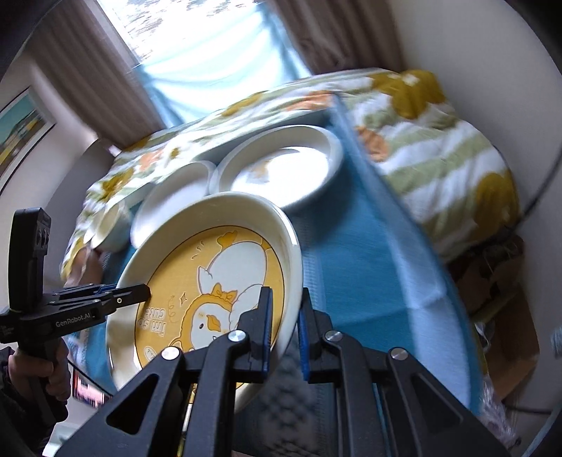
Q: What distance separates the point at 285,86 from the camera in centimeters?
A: I'd say 88.3 centimeters.
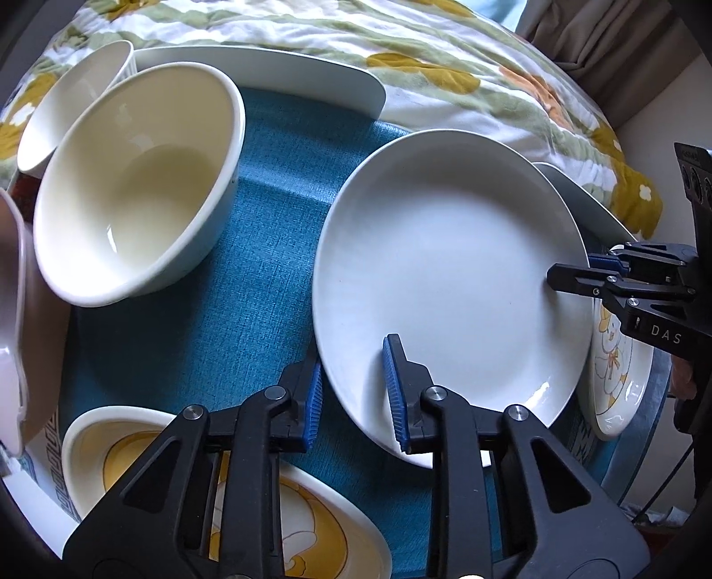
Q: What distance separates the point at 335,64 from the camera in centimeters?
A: I'd say 12.0 centimeters.
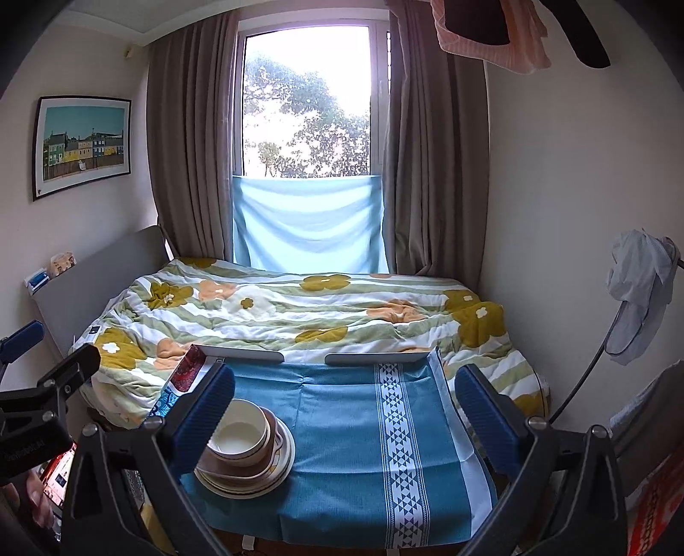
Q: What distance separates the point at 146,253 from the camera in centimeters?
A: I'd say 126.3 centimeters.
